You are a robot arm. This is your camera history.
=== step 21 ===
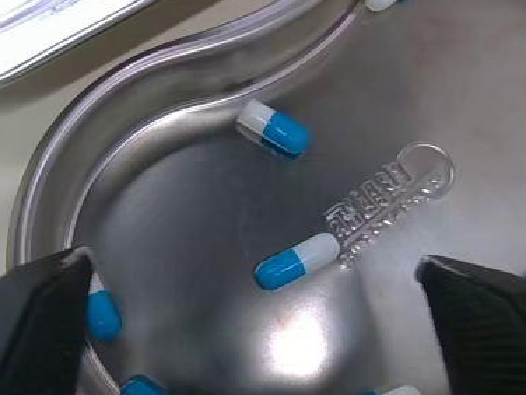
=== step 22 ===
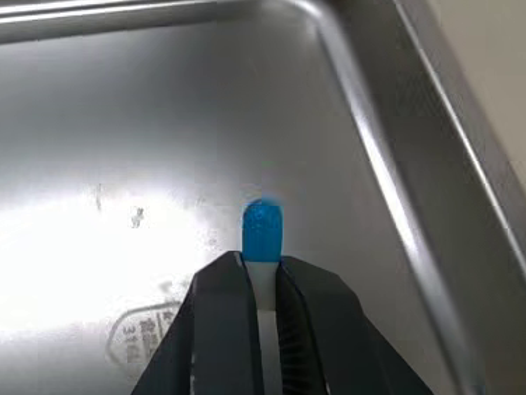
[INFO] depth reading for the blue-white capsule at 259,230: 3.7 in
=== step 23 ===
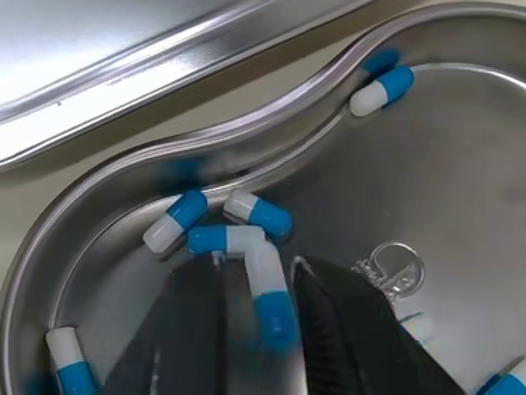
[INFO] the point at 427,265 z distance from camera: 5.9 in
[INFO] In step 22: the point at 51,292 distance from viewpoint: 6.0 in
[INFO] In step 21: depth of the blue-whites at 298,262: 5.3 in
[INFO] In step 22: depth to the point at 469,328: 6.4 in
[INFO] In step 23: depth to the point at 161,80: 5.5 in
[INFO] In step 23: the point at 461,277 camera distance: 5.9 in
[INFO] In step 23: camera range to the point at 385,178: 6.2 in
